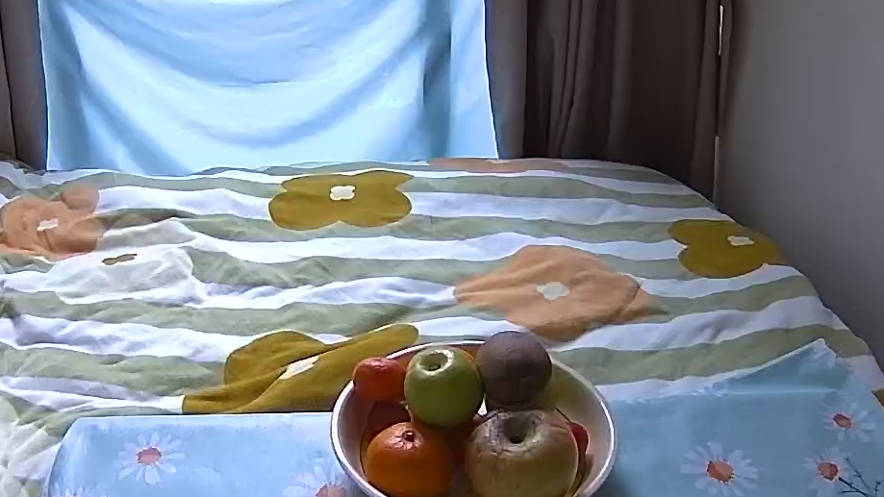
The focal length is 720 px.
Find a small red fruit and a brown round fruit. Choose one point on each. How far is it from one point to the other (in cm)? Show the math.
Small red fruit: at (378, 377), depth ≈ 51.1 cm
Brown round fruit: at (515, 367), depth ≈ 45.7 cm
Gap in the image plane ≈ 8.7 cm
Depth gap = 51.1 - 45.7 = 5.4 cm
Distance = √(gap in the image plane² + depth gap²) = √(8.7² + 5.4²) = 10.2 cm
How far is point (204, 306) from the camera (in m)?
1.073
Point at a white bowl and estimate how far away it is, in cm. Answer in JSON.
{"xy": [594, 459], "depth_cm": 47.7}
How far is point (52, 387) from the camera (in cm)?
91.9
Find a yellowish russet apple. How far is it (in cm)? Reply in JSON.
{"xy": [519, 459], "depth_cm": 42.1}
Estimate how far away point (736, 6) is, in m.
1.301
